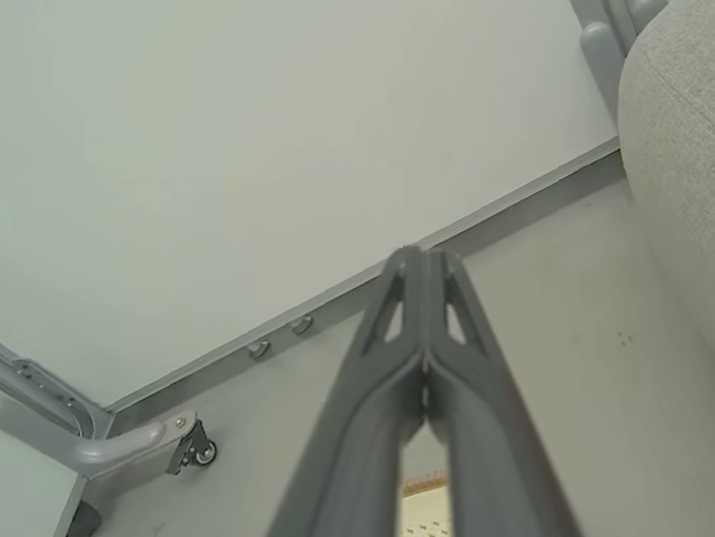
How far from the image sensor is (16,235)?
0.83 metres

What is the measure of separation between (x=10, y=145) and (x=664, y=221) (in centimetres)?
74.5

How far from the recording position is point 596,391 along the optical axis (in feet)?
2.01

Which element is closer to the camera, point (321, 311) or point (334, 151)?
point (334, 151)

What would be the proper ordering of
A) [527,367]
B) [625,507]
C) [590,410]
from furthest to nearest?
[527,367] > [590,410] > [625,507]

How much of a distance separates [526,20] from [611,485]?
50.0 cm

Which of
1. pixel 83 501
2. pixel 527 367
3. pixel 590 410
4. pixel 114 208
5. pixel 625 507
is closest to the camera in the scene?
pixel 625 507

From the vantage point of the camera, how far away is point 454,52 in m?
0.68

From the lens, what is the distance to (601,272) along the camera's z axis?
2.325ft

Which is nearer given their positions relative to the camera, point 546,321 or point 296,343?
point 546,321

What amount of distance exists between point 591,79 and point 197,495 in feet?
2.55

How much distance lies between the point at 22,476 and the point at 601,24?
3.126ft

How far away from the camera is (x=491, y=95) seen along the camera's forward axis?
713mm

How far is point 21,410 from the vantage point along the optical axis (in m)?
0.88

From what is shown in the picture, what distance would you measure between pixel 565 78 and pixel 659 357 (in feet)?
1.13

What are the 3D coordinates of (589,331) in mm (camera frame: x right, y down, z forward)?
(265, 72, 666)

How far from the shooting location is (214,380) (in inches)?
41.38

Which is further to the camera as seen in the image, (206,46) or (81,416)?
(81,416)

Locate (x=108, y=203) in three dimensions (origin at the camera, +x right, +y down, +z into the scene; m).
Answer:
(-0.326, -0.086, 0.805)

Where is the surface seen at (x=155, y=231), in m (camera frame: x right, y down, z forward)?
(-0.272, -0.051, 0.833)

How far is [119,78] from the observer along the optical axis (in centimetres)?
70.0

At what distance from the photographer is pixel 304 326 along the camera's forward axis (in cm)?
99.5

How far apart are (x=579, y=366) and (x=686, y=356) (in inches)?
4.37
